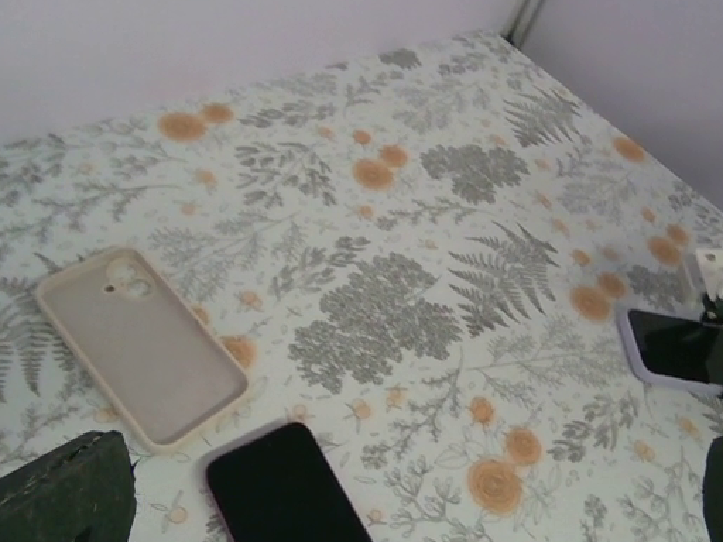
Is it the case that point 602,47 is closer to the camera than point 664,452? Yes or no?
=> No.
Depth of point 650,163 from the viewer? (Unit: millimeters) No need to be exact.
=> 740 mm.
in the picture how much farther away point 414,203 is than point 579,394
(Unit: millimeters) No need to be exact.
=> 92 mm.
